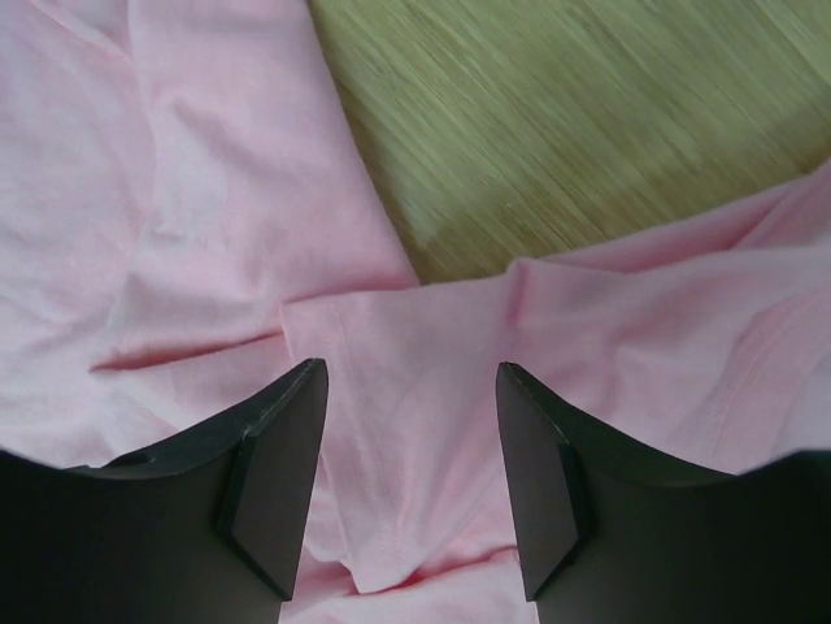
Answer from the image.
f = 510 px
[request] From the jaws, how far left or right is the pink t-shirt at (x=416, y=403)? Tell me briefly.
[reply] 0.2cm right.
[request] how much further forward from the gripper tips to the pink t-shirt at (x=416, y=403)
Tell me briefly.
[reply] 1.5cm.
